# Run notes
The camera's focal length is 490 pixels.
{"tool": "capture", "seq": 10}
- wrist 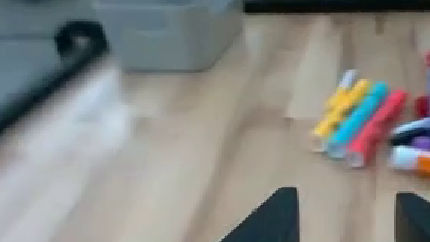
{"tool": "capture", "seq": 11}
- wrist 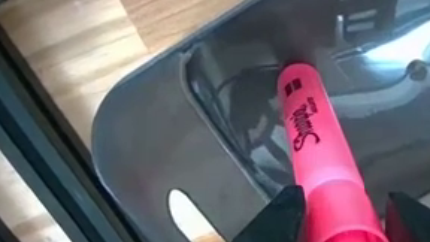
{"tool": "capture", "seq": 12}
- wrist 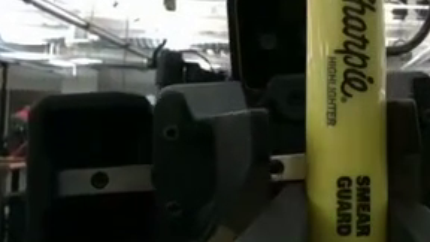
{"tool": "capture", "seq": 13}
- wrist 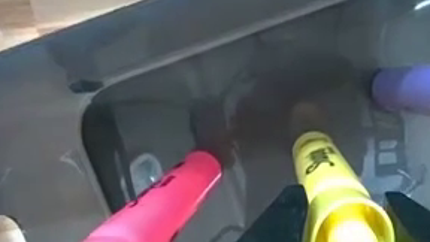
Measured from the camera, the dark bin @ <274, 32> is 20.2 cm away.
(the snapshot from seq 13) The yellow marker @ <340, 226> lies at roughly 8.6 cm from the camera.
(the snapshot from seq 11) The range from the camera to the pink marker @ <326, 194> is 10.8 cm.
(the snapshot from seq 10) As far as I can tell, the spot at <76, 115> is 56.1 cm from the camera.
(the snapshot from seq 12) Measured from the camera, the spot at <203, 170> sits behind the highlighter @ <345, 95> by 6.1 cm.
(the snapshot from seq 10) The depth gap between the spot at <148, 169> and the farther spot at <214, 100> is 8.4 cm.
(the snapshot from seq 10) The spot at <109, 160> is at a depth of 47.9 cm.
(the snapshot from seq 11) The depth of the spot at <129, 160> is 14.4 cm.
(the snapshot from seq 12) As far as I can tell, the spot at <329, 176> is 9.5 cm from the camera.
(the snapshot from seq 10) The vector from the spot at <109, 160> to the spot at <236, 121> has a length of 12.5 cm.
